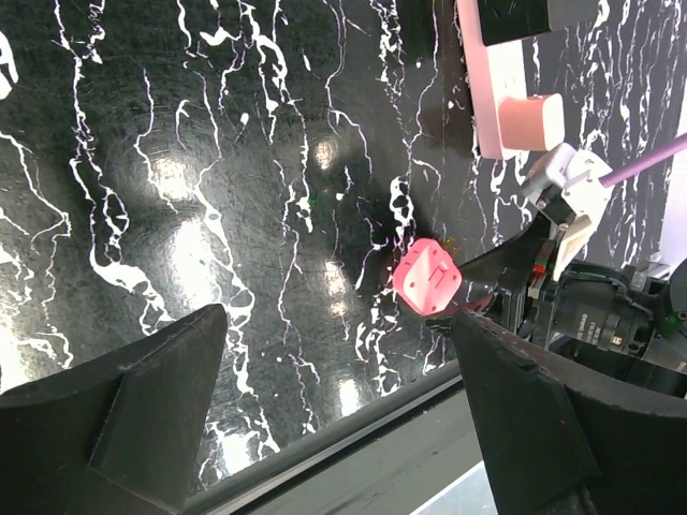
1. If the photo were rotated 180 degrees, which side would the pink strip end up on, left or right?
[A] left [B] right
A
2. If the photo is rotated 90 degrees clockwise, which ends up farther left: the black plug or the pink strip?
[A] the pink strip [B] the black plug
A
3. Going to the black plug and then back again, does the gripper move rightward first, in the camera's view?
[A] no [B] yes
B
